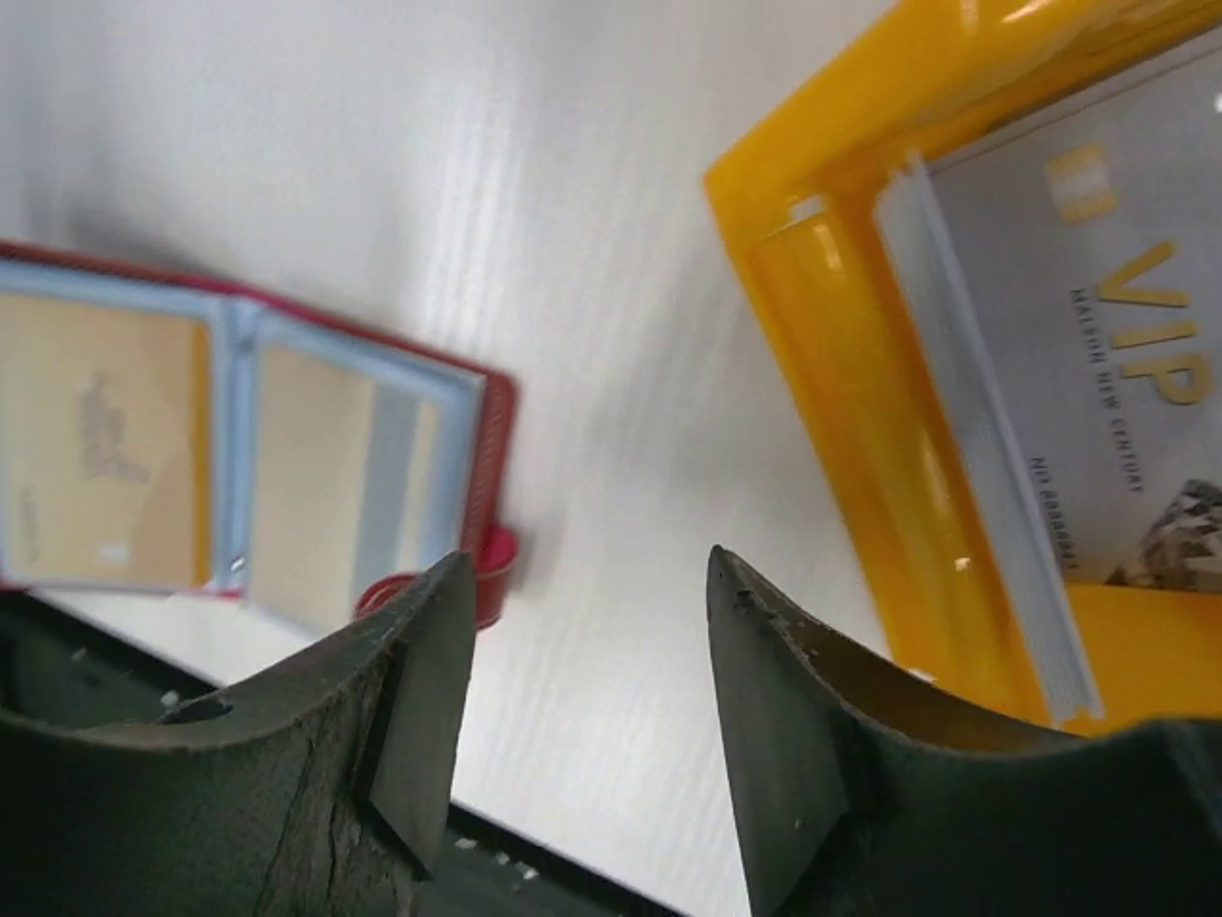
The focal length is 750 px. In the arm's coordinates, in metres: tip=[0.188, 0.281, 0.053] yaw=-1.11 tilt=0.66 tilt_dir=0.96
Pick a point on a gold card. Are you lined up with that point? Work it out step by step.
Gold card: at (104, 386)
Where the gripper would land if lowered vertically: (652, 499)
Error right in the image ≈ -0.151 m
Error up in the image ≈ 0.021 m
Image right, in the arm's axes = (cos(yaw), sin(yaw)) = (cos(-1.11), sin(-1.11)) = (0.445, -0.896)
Image up, in the arm's axes = (-sin(yaw), cos(yaw)) = (0.896, 0.445)
Move = error right · image right + error up · image up = -0.151 · (0.445, -0.896) + 0.021 · (0.896, 0.445) = (-0.048, 0.145) m
New position = tip + move = (0.188, 0.281) + (-0.048, 0.145) = (0.140, 0.426) m
Length of the move = √((-0.048)² + 0.145²) = 0.153 m
Lined up (within 0.02 m)? 0.153 ≥ 0.02, so no
